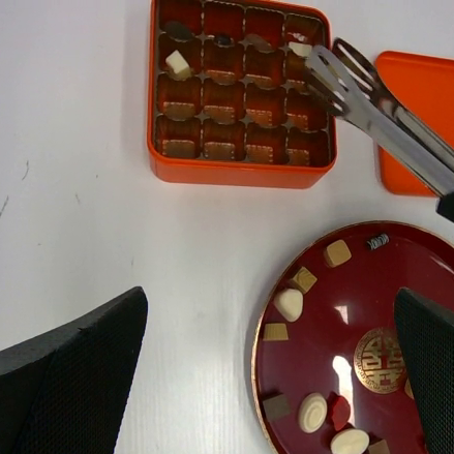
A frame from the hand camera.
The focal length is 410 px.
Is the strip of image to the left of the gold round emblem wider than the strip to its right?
Yes.
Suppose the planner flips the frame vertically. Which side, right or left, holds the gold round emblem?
Right.
